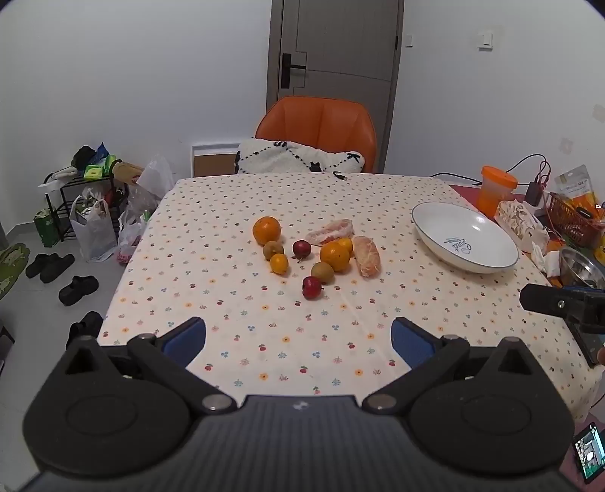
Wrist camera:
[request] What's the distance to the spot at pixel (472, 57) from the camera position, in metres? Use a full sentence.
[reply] In this image, the depth of the spot at pixel (472, 57) is roughly 0.909 m.
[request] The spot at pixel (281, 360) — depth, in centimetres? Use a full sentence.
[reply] Looking through the camera, the spot at pixel (281, 360) is about 25.3 cm away.
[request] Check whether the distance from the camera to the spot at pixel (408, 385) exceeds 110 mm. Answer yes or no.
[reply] No
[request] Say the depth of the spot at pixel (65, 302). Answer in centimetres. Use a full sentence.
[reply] From the lens, the spot at pixel (65, 302) is about 109.6 cm away.
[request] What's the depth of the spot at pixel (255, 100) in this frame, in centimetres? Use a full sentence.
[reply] From where the picture was taken, the spot at pixel (255, 100) is about 156.4 cm away.
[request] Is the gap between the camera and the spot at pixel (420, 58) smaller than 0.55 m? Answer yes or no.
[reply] No
